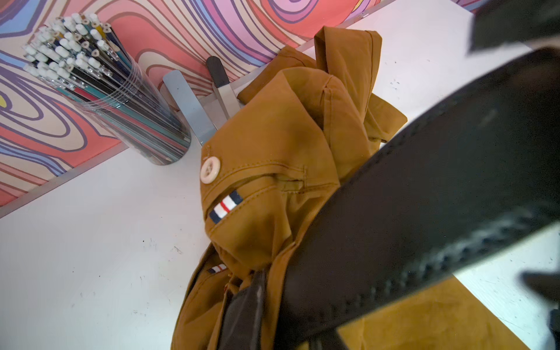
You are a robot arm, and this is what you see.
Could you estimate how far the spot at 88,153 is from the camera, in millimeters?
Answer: 361
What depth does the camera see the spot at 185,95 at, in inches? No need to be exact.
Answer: 13
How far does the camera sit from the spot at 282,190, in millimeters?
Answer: 121
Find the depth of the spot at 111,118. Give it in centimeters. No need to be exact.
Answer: 24
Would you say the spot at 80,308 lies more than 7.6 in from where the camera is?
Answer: Yes
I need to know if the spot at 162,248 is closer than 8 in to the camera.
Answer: No
